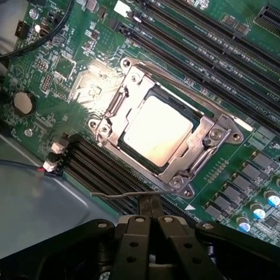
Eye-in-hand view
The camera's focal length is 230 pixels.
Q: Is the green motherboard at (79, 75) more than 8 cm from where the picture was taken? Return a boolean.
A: True
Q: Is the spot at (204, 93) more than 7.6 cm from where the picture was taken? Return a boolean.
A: True
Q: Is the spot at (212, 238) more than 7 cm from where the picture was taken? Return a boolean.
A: True
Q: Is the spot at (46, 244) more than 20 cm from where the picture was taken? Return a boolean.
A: False
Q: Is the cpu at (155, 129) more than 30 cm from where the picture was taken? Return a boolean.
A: False
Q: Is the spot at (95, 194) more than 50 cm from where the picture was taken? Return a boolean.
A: False
